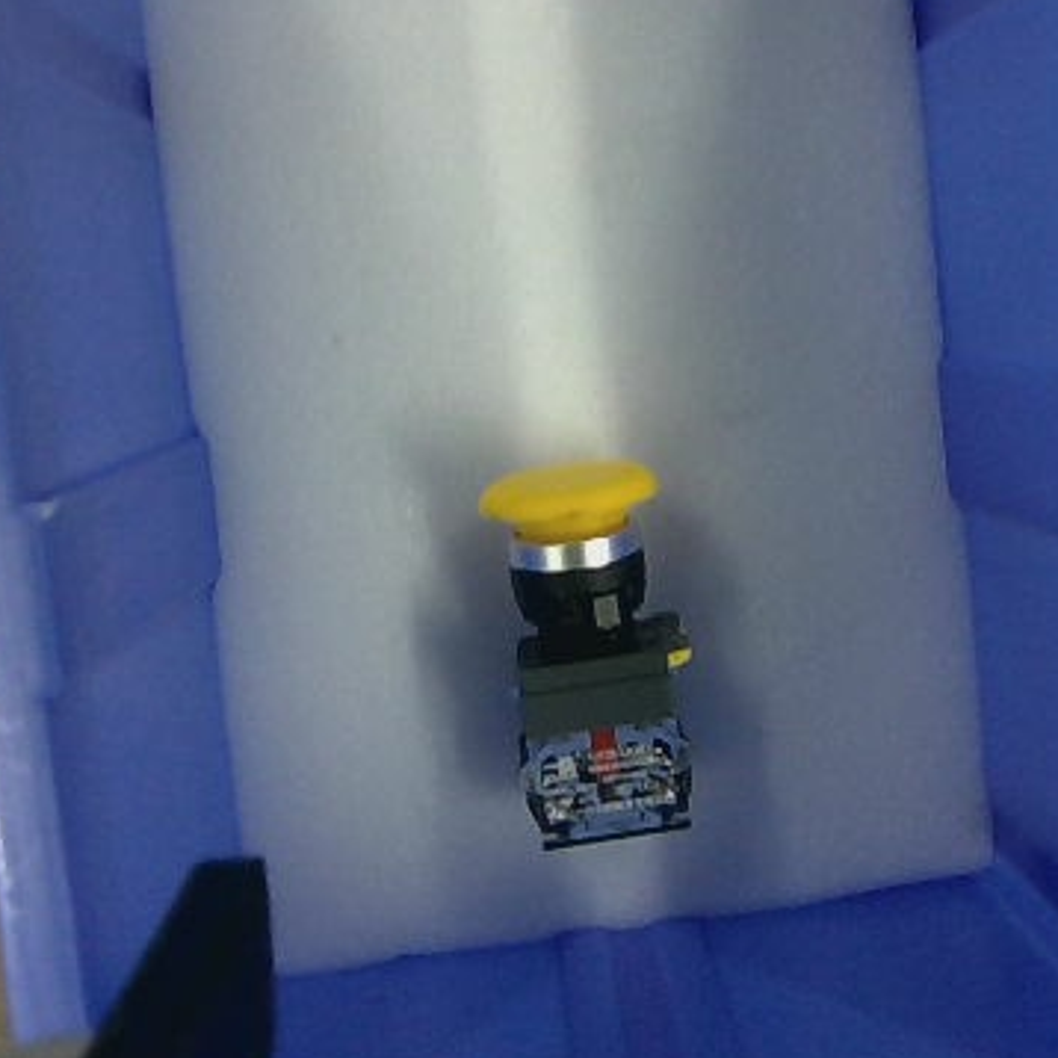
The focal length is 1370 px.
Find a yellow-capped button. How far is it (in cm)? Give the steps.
Pixel: (583, 500)
Edge pixels: (480, 502), (636, 502)
Size in pixels = 636 − 480 = 156 px
Physical size ≈ 3.4 cm
Depth = focal length × physical size / size in pixels = 1370 × 3.4 / 156 = 29.9 cm
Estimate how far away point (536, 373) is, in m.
0.314
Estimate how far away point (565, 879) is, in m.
0.319
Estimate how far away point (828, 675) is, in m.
0.320
